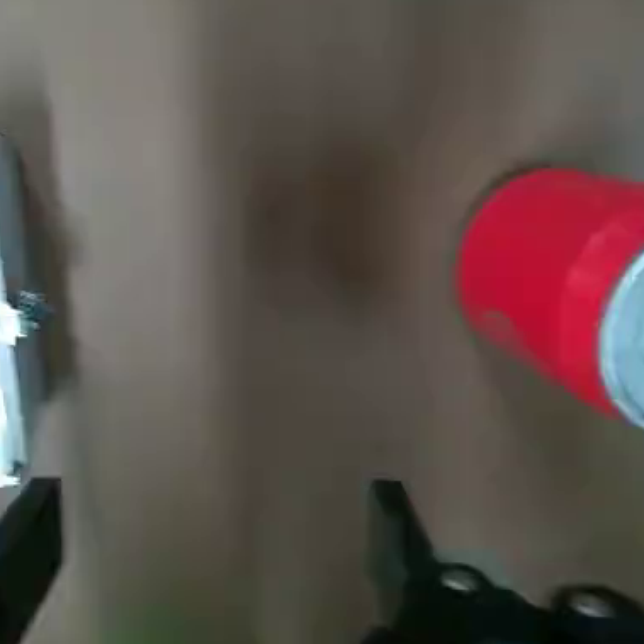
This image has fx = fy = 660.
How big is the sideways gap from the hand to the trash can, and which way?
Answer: Should be 24.6 cm right.
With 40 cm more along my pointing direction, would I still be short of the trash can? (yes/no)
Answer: no
